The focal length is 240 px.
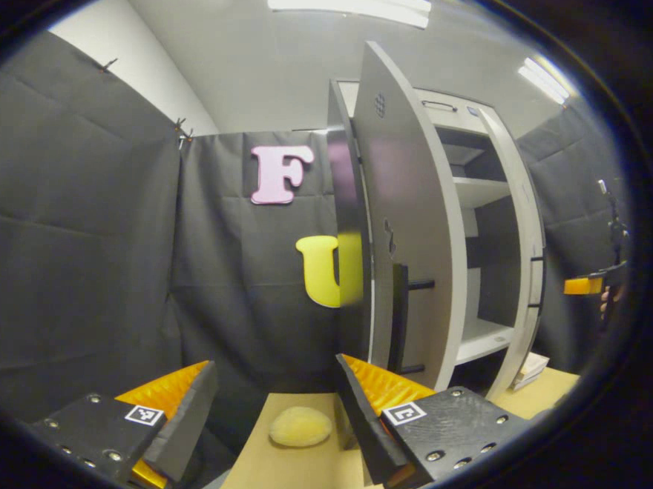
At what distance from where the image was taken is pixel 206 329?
0.775 metres

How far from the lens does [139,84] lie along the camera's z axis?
806 millimetres

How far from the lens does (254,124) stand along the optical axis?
2429 millimetres

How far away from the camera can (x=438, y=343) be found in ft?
0.628

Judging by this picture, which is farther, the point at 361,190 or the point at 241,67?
the point at 241,67

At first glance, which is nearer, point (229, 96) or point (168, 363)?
point (168, 363)

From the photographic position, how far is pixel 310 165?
3.366 feet

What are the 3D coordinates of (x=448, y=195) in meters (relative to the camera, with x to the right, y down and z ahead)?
(0.112, -0.048, 0.190)

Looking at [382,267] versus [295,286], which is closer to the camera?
[382,267]

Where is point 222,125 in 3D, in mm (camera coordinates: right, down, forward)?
(-1173, -1668, 2346)

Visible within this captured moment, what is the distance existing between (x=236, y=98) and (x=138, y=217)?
2.089 metres

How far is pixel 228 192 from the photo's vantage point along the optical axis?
93.2 cm

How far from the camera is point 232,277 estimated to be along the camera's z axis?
0.853 meters

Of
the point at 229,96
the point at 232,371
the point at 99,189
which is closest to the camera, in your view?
the point at 99,189

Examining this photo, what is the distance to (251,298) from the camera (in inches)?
33.70

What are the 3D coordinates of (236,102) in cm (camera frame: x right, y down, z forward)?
(-86.2, -174.2, 197.6)

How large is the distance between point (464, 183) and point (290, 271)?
2.303 ft

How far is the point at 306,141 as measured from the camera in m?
1.068

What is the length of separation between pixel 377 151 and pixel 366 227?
0.155 metres

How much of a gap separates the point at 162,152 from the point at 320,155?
734mm

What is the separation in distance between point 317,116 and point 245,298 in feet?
8.230

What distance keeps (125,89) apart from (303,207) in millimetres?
985

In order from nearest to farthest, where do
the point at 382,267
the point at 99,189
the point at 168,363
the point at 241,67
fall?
the point at 382,267 < the point at 99,189 < the point at 168,363 < the point at 241,67
